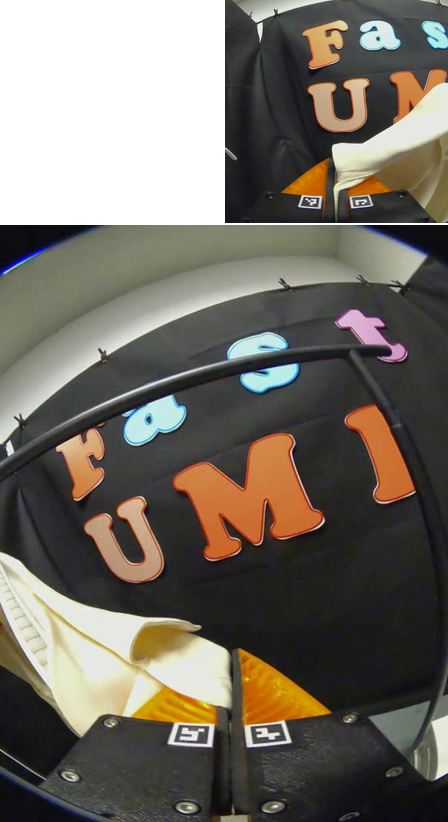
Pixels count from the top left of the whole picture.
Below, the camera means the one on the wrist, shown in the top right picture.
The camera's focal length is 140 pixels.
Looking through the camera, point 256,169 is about 556 millimeters away.
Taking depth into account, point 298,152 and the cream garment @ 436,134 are 859 millimeters apart.
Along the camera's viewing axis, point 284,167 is 747 millimeters out.
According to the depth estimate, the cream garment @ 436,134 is 99 millimeters from the camera.
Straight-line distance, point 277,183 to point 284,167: 142 millimeters.
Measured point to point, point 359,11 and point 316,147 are 1085 millimeters apart.
